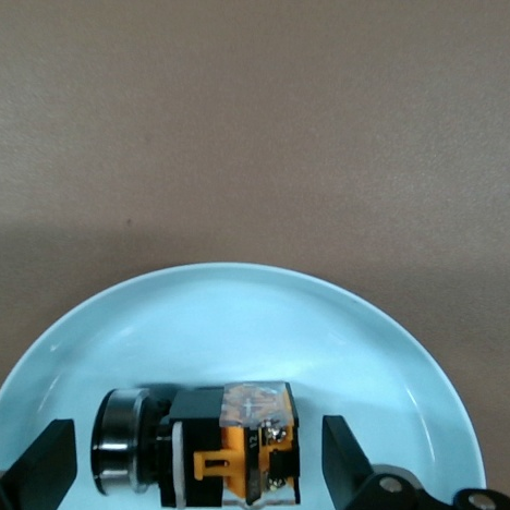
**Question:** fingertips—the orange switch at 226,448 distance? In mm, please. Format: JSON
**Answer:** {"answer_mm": 32}

